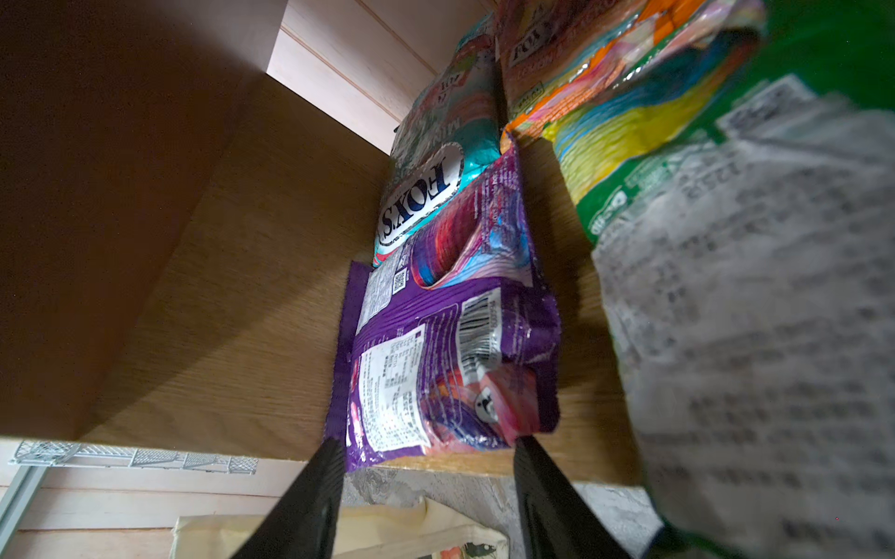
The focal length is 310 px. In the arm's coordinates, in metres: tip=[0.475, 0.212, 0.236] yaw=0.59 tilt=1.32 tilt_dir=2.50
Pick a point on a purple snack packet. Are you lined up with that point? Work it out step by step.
Purple snack packet: pixel (436, 378)
Where the gripper would land if lowered straight down: (478, 461)
Error right in the picture ≈ -0.007 m
Error up in the picture ≈ 0.027 m
Picture right, in the arm's axes = (cos(yaw), sin(yaw)) = (cos(0.59), sin(0.59)) = (0.831, 0.556)
Picture up, in the arm's axes = (-sin(yaw), cos(yaw)) = (-0.556, 0.831)
Move = error right · picture right + error up · picture up = -0.007 · (0.831, 0.556) + 0.027 · (-0.556, 0.831) = (-0.021, 0.019) m
Goal = tip + move = (0.475, 0.212) + (-0.021, 0.019) = (0.454, 0.231) m
Distance to move = √((-0.021)² + 0.019²) = 0.028 m
Lined up (within 0.02 m)? 0.028 ≥ 0.02, so no
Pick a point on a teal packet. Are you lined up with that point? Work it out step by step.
Teal packet: pixel (436, 194)
Where the gripper would land if lowered straight down: (478, 461)
Error right in the picture ≈ -0.007 m
Error up in the picture ≈ 0.137 m
Picture right, in the arm's axes = (cos(yaw), sin(yaw)) = (cos(0.59), sin(0.59)) = (0.831, 0.556)
Picture up, in the arm's axes = (-sin(yaw), cos(yaw)) = (-0.556, 0.831)
Move = error right · picture right + error up · picture up = -0.007 · (0.831, 0.556) + 0.137 · (-0.556, 0.831) = (-0.082, 0.110) m
Goal = tip + move = (0.475, 0.212) + (-0.082, 0.110) = (0.393, 0.322) m
Distance to move = √((-0.082)² + 0.110²) = 0.137 m
Lined up (within 0.02 m)? 0.137 ≥ 0.02, so no
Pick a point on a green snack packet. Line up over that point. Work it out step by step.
Green snack packet: pixel (726, 290)
Where the gripper would land if lowered straight down: (478, 461)
Error right in the picture ≈ 0.081 m
Error up in the picture ≈ 0.013 m
Picture right, in the arm's axes = (cos(yaw), sin(yaw)) = (cos(0.59), sin(0.59)) = (0.831, 0.556)
Picture up, in the arm's axes = (-sin(yaw), cos(yaw)) = (-0.556, 0.831)
Move = error right · picture right + error up · picture up = 0.081 · (0.831, 0.556) + 0.013 · (-0.556, 0.831) = (0.060, 0.056) m
Goal = tip + move = (0.475, 0.212) + (0.060, 0.056) = (0.535, 0.268) m
Distance to move = √(0.060² + 0.056²) = 0.082 m
Lined up before the move (within 0.02 m)? 0.082 ≥ 0.02, so no
